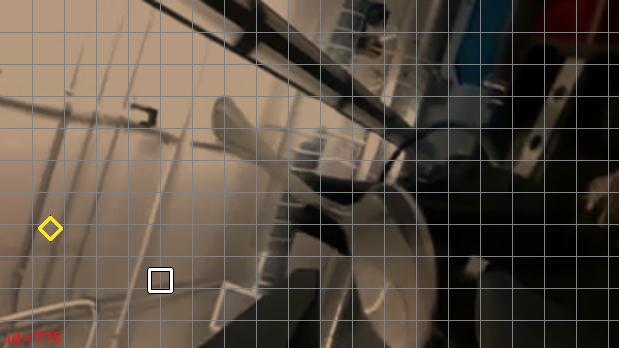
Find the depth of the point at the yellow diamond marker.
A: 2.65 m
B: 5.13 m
A
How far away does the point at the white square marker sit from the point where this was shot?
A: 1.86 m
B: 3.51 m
B
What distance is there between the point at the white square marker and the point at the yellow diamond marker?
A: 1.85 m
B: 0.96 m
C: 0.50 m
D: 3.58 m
B
